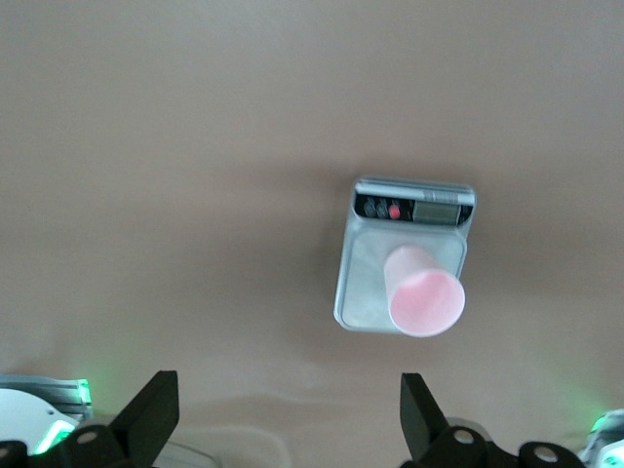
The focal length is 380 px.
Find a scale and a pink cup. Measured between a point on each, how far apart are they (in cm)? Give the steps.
Scale: pixel (416, 216), depth ≈ 44.3 cm
Pink cup: pixel (425, 296), depth ≈ 38.0 cm
Difference across the image ≈ 8.4 cm
Depth difference = 44.3 - 38.0 = 6.3 cm
Total distance = sqrt(difference across the image^2 + depth difference^2) = sqrt(8.4^2 + 6.3^2) = 10.5 cm
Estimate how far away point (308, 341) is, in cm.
54.8
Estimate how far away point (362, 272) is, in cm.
46.3
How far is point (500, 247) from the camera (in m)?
0.49
